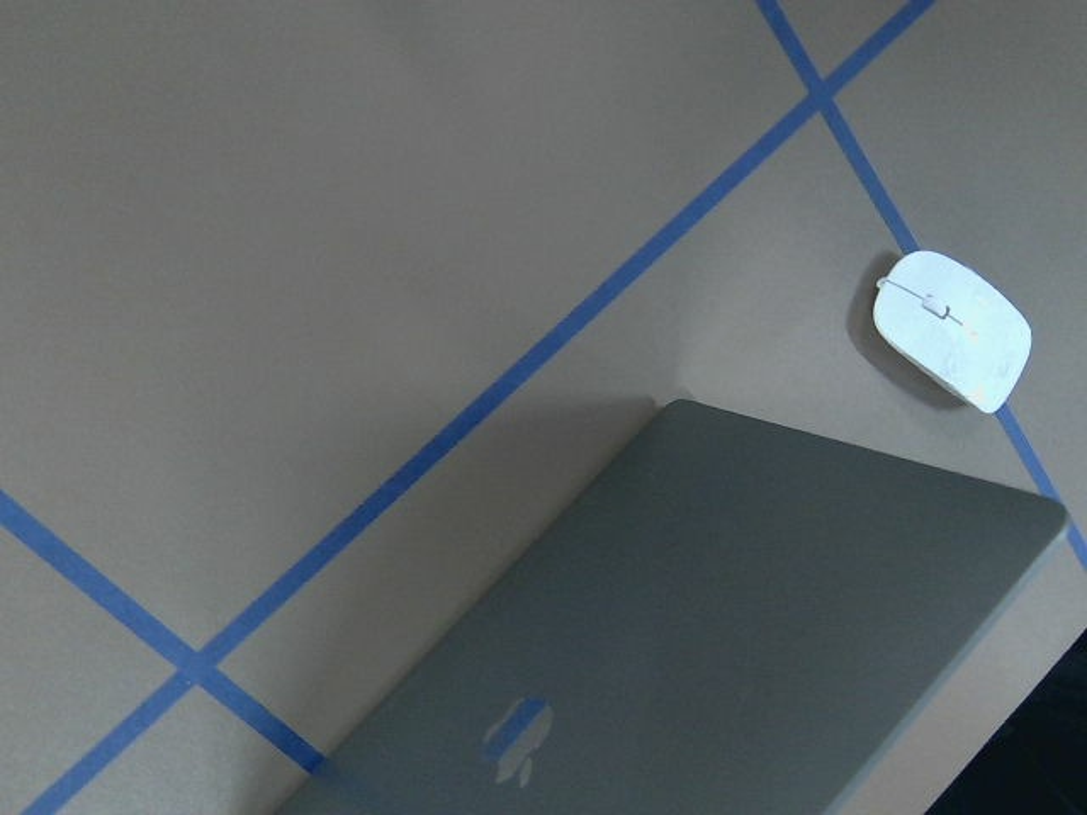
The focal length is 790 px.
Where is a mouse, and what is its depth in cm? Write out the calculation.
Location: (941, 314)
Opposite edges: (921, 367), (987, 283)
Size in the image = sqrt((987 - 921)**2 + (367 - 283)**2) = 107 px
Real size ~ 6.0 cm
Depth = focal length * real size / size in the image = 790 * 6.0 / 107 = 44.3 cm
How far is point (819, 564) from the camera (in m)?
0.243
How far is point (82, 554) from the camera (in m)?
0.311
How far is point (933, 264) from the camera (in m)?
0.416
